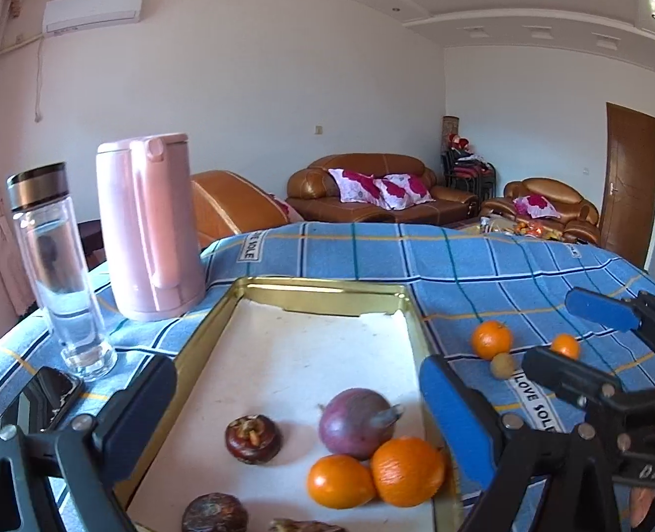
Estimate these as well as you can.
(1) Camera-wise, the purple passion fruit at (x=357, y=422) or the gold metal tray at (x=323, y=287), which is closer?
Solution: The purple passion fruit
(2) Estimate how far from the lens the pink kettle at (x=150, y=227) is. I need it in inches.
Solution: 9.9 inches
(3) Distance from camera: which is greater, the small tan fruit at (x=502, y=365) or pixel (x=518, y=180)?
Solution: Pixel (x=518, y=180)
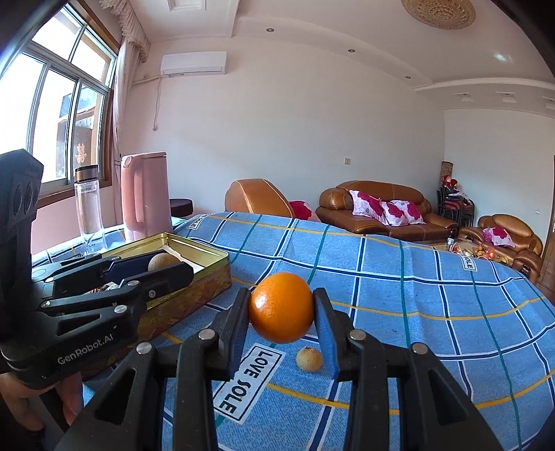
(4) Camera-wise, the cloth-covered table at (x=416, y=295) or the small tan fruit at (x=309, y=359), which is closer?
Solution: The small tan fruit
(5) Estimate how far from the lens pixel (x=366, y=152) is. I need it in inches.
Solution: 107.4 inches
(6) Distance from camera: which is greater, pixel (x=332, y=108) or pixel (x=381, y=161)?
Solution: Pixel (x=381, y=161)
